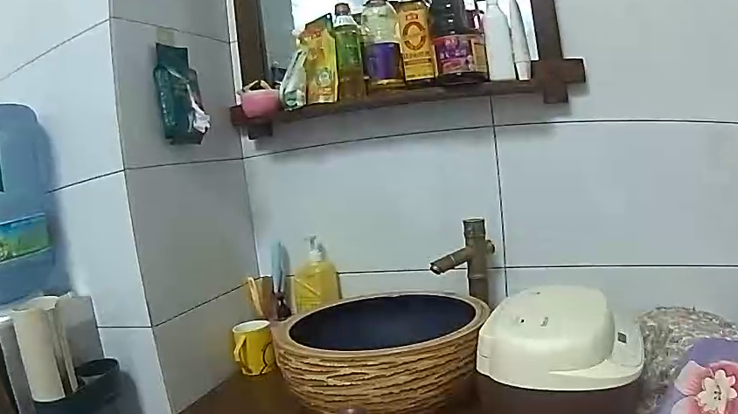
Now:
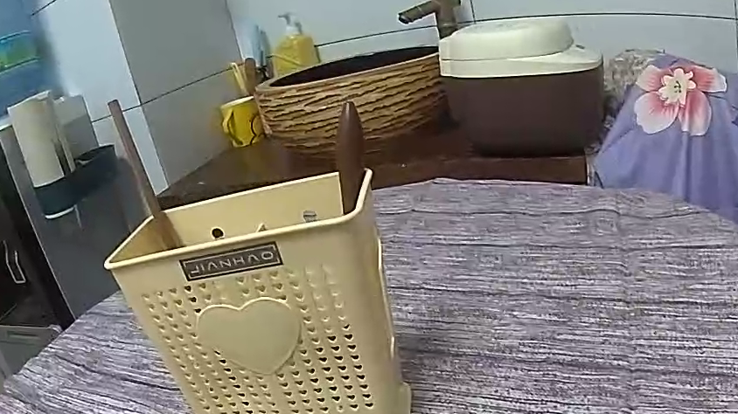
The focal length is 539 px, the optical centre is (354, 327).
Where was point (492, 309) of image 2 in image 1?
out of view
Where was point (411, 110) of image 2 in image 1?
[438, 392]
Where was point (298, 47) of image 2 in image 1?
[320, 277]
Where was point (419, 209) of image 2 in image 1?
out of view
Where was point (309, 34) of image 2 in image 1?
[332, 262]
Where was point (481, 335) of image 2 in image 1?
out of view
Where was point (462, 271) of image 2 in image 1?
out of view
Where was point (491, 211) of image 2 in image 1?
out of view
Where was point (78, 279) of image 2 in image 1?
out of view
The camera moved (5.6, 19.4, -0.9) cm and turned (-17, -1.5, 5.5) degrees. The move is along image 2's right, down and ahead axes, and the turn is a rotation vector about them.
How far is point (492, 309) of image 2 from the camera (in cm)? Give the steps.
Same point in image 1: out of view, so can't triangulate
Depth: about 41.9 cm
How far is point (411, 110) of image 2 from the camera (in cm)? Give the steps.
Same point in image 1: (438, 392)
Lens distortion: too large to triangulate
Depth: about 82.1 cm
